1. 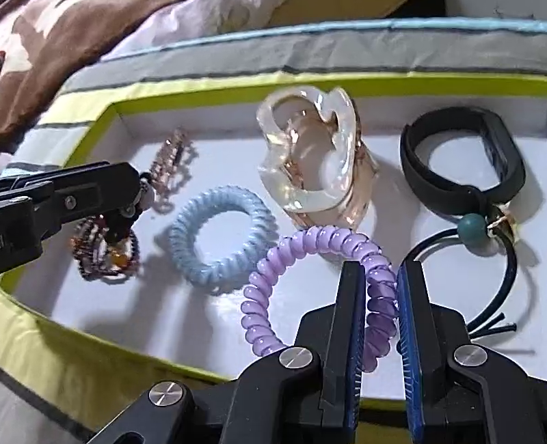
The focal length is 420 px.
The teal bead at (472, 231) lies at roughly 156 mm from the camera.
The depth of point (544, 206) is 160 mm.
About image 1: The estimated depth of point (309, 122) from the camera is 194 mm.
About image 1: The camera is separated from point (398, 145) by 207 mm.
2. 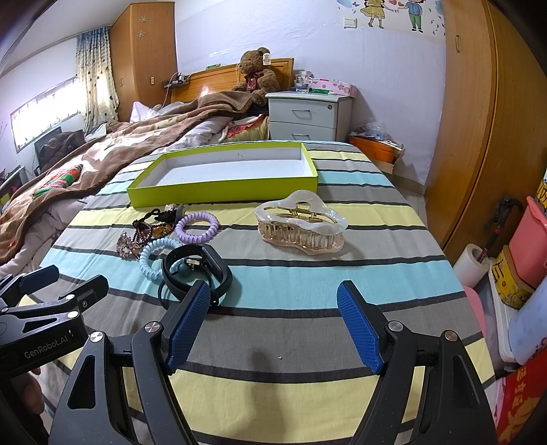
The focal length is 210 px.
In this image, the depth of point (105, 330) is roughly 129 mm.
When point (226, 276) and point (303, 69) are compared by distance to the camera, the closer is point (226, 276).
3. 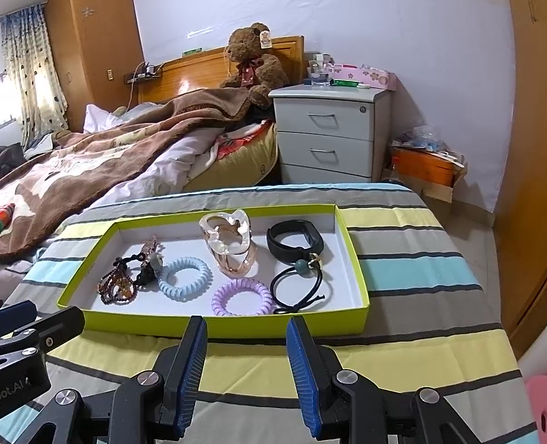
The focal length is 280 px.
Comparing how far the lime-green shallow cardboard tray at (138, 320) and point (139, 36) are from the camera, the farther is point (139, 36).
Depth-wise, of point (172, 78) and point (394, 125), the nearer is point (394, 125).
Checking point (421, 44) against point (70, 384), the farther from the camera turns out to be point (421, 44).
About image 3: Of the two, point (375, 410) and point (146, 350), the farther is point (146, 350).
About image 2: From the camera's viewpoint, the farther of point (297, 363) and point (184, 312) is point (297, 363).
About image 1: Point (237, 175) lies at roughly 231 mm from the camera.
